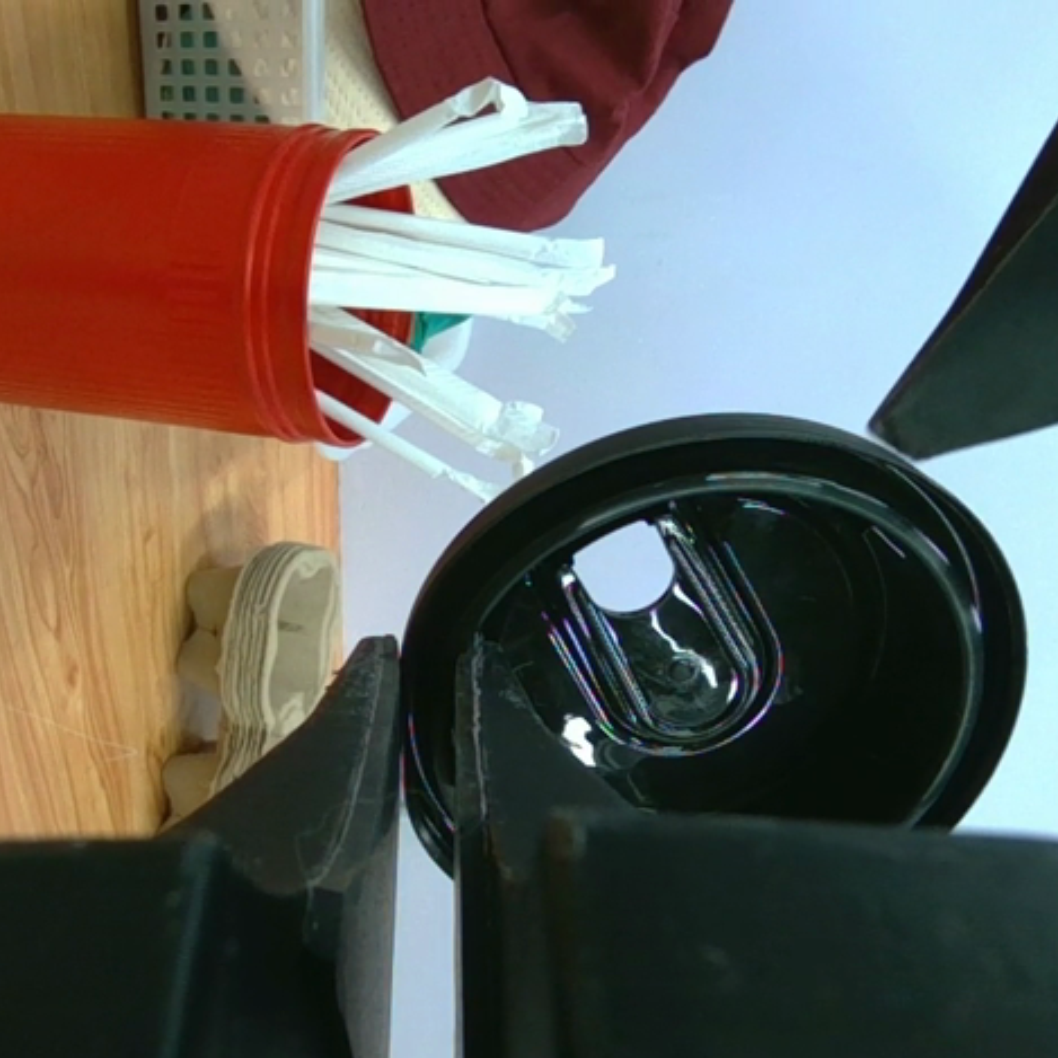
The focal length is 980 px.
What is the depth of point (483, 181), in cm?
43.2
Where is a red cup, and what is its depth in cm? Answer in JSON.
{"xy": [95, 237], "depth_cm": 29.9}
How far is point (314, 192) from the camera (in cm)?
28.4
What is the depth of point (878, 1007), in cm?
3.0
